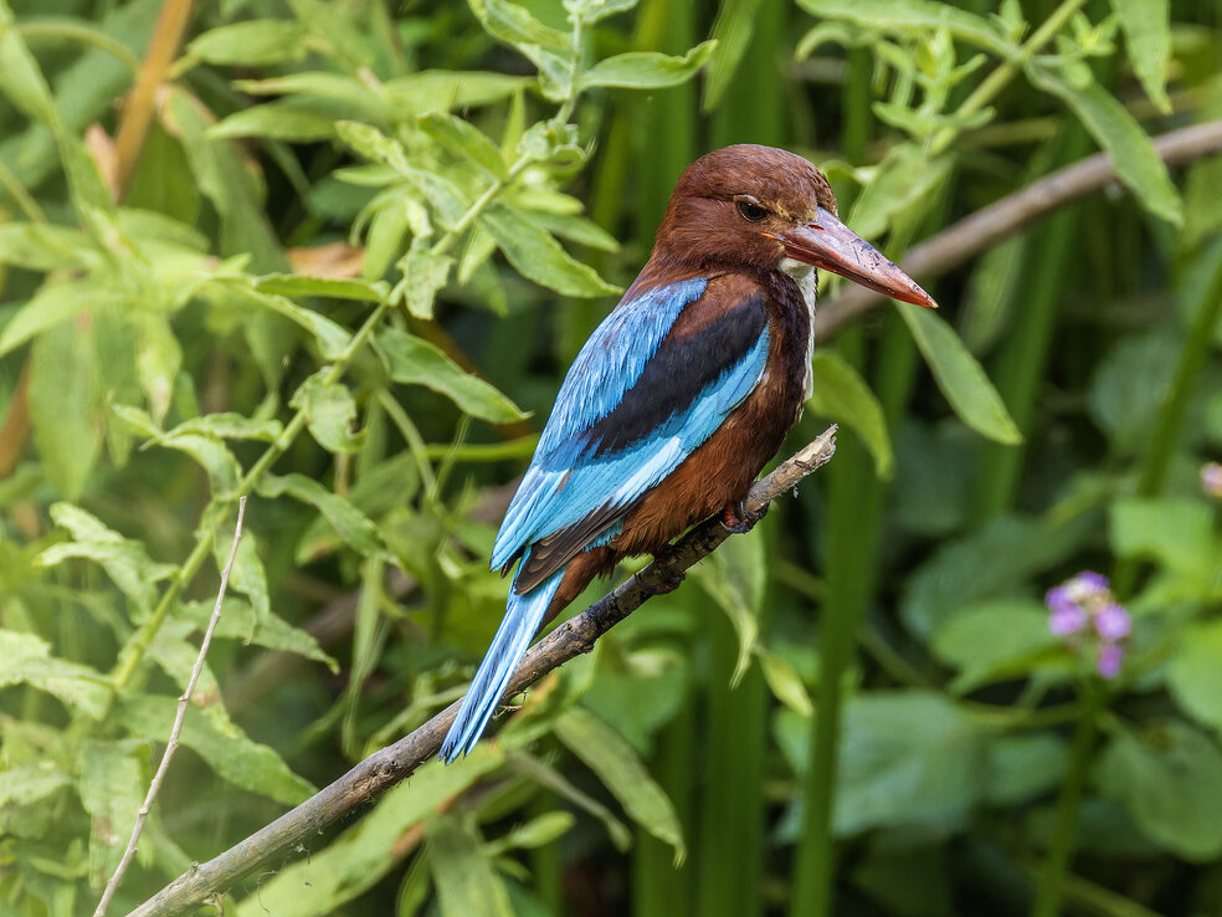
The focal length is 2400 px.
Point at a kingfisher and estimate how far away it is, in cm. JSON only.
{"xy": [677, 390], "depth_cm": 81.6}
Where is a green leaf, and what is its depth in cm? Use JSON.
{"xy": [902, 14], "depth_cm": 97.4}
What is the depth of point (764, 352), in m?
0.814
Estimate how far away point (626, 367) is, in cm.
81.8
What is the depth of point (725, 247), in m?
0.842
